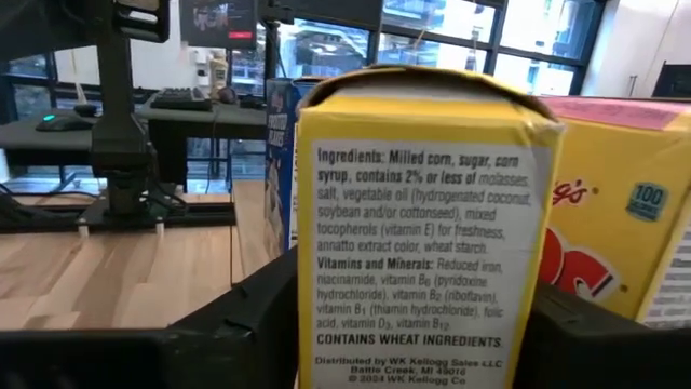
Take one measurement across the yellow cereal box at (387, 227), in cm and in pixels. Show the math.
Actual size ≈ 4.3 cm
Opposite edges: (298, 227), (544, 227)
Apparent size = 544 − 298 = 246 px
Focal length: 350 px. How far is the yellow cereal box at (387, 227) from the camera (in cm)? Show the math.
Depth = focal length × actual size / apparent size = 350 × 4.3 / 246 = 6.1 cm
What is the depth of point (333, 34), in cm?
324.9
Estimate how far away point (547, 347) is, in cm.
6.0
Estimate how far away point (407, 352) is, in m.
0.07
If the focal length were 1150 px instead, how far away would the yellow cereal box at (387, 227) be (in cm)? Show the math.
Depth = focal length × actual size / apparent size = 1150 × 4.3 / 246 = 20.1 cm
